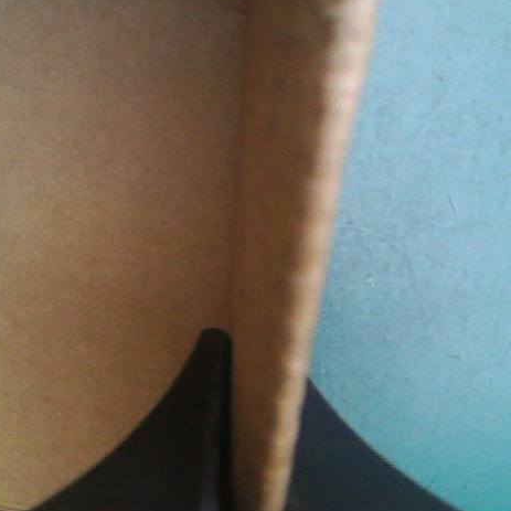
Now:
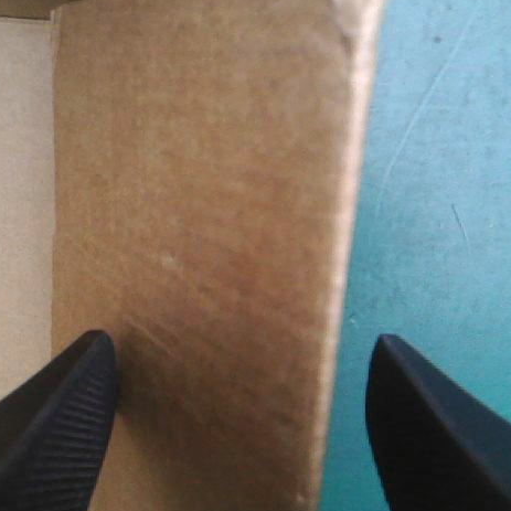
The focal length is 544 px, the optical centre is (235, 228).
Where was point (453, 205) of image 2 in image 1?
[449, 195]
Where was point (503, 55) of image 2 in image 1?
[485, 93]
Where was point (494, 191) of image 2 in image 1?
[479, 187]
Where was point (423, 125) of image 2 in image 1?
[429, 134]
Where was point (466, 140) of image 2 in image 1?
[459, 148]
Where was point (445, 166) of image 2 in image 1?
[444, 165]
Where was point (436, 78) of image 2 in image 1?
[439, 103]
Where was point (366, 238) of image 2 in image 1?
[385, 214]
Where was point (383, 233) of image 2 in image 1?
[397, 211]
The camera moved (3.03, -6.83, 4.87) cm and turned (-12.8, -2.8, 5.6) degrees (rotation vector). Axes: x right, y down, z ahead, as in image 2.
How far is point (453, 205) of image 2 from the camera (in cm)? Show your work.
In image 1: (449, 195)
Lens distortion: small
With the camera's turn undone = (449, 195) rotated by (12.8, 2.8, -5.6) degrees = (480, 43)
Parallax in y = 43 - 205 = -162 px
Pixels from centre = 43 - 228 = -185 px
Depth = (focal length * move down - pixels from centre * move ahead) / parallax = (544 * (-6.83) - (-185) * 4.87) / (-162) = (-3715.52 - (-900.95)) / (-162) = -2814.57 / (-162) = 17.4 cm
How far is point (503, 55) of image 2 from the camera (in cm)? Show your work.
In image 1: (485, 93)
Lens distortion: small
With the camera's turn undone = (485, 93) rotated by (12.8, 2.8, -5.6) degrees = (521, -81)
Parallax in y = -81 - 55 = -136 px
Pixels from centre = -81 - 228 = -309 px
Depth = (focal length * move down - pixels from centre * move ahead) / parallax = (544 * (-6.83) - (-309) * 4.87) / (-136) = (-3715.52 - (-1504.83)) / (-136) = -2210.69 / (-136) = 16.3 cm
